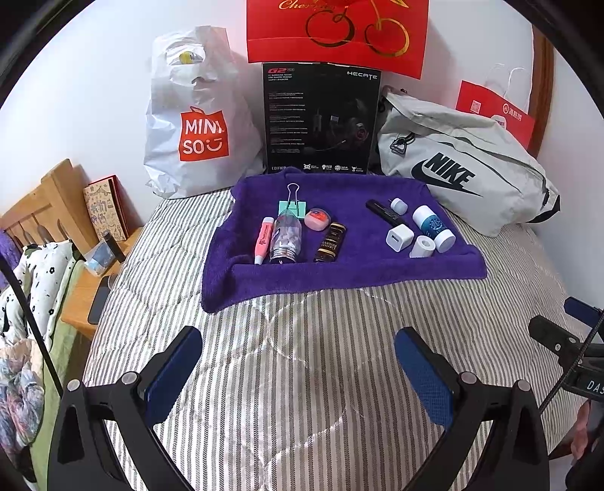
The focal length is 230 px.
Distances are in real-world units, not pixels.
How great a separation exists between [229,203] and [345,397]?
0.355 m

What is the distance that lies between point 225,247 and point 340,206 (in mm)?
207

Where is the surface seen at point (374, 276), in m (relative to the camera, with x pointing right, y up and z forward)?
(0.087, -0.017, 0.259)

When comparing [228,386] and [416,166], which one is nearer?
[228,386]

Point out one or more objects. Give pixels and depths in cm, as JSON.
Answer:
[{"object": "purple towel", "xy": [340, 272], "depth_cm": 25.1}, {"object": "grey bag", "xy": [464, 166], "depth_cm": 31.0}, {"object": "tape roll", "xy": [423, 246], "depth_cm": 27.3}, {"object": "blue-and-white bottle", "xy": [434, 227], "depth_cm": 29.9}, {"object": "black box", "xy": [321, 117], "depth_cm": 36.6}, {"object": "round pink tin", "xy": [317, 219], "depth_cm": 32.2}]

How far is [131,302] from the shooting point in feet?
0.829

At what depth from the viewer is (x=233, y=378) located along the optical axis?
0.655ft

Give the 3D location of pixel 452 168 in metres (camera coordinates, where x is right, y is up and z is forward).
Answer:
(0.277, 0.168, 0.326)

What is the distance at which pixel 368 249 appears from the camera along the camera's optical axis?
0.309m

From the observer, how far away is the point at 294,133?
1.282ft

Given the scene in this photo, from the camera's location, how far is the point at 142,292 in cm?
26.4

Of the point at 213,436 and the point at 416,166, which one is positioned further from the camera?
the point at 416,166

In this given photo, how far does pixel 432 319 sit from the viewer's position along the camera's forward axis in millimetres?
238

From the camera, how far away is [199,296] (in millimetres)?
264

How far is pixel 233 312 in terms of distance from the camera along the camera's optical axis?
0.819 ft

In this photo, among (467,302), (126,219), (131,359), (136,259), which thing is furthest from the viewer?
(126,219)

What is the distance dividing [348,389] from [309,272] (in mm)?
129

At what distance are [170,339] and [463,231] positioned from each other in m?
0.489
